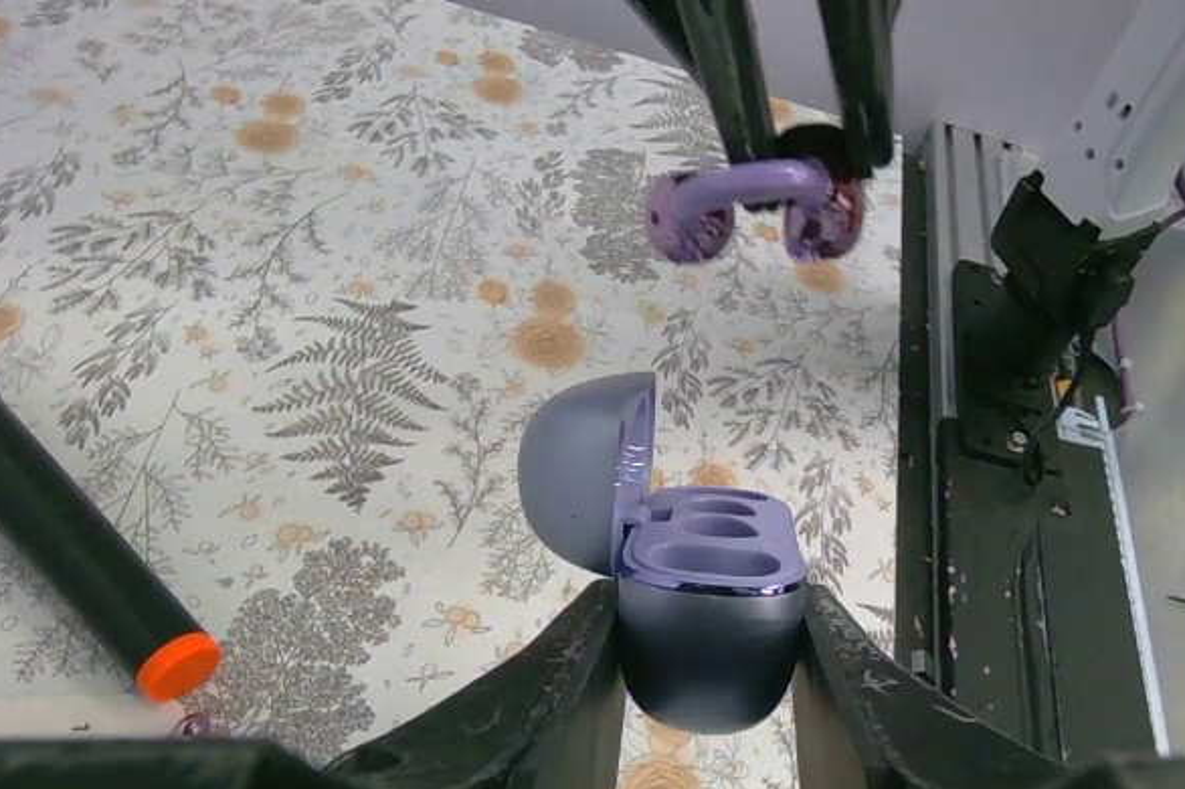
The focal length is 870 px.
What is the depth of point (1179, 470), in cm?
61.4
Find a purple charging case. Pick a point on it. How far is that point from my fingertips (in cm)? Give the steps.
Where the fingertips would meet: at (707, 604), depth ≈ 14.9 cm
Purple charging case: at (694, 545), depth ≈ 12.5 cm
Forward = object depth - fingertip depth = 12.5 - 14.9 = -2.4 cm
Right of the fingertips ≈ -0.1 cm
Down from the fingertips ≈ -1.1 cm
Straight-line distance = √(forward² + right² + down²) = √((-2.4)² + (-0.1)² + (-1.1)²) = 2.6 cm
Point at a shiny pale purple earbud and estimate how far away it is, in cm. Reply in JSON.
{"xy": [694, 197], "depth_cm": 10.7}
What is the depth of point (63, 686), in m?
0.37
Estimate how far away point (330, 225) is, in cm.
57.0
